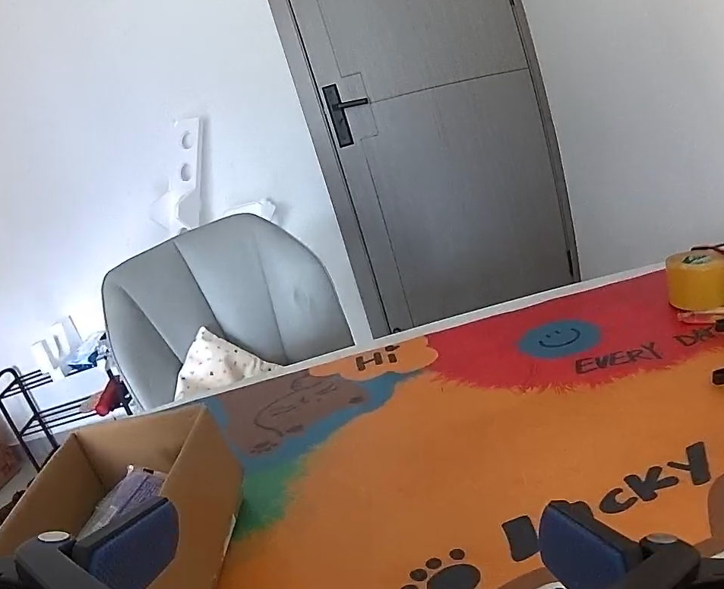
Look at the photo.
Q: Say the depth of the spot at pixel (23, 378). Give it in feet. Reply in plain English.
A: The spot at pixel (23, 378) sits 7.4ft from the camera.
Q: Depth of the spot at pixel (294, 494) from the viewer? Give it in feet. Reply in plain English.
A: The spot at pixel (294, 494) has a depth from the camera of 1.6ft.
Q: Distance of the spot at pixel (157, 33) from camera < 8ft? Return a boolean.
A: true
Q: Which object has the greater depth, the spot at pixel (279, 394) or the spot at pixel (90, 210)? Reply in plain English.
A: Of the spot at pixel (279, 394) and the spot at pixel (90, 210), the one with the larger depth is the spot at pixel (90, 210).
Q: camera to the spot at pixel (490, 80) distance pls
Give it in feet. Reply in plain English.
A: The camera is separated from the spot at pixel (490, 80) by 6.5ft.
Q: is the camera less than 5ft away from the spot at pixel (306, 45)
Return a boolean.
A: false
